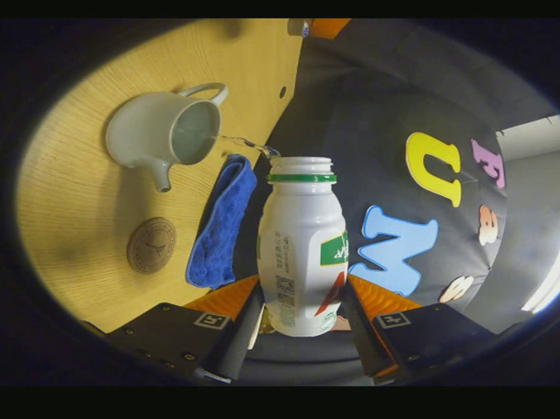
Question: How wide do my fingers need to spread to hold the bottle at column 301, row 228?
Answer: 51 mm

